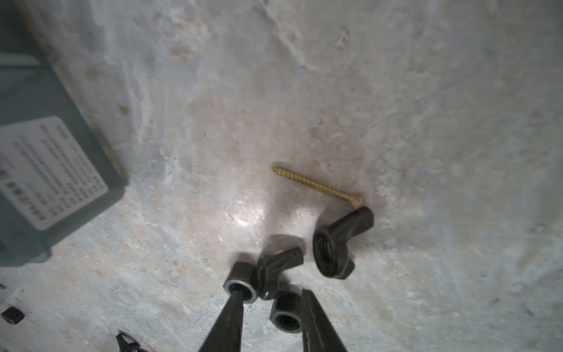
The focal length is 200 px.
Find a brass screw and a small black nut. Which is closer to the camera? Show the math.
Brass screw: pixel (354, 198), depth ≈ 8.1 cm
Small black nut: pixel (284, 313), depth ≈ 11.5 cm
Compare the depths: 8.1 < 11.5
Closer: brass screw
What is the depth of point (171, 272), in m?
0.145
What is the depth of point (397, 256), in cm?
9.3
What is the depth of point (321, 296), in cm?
11.8
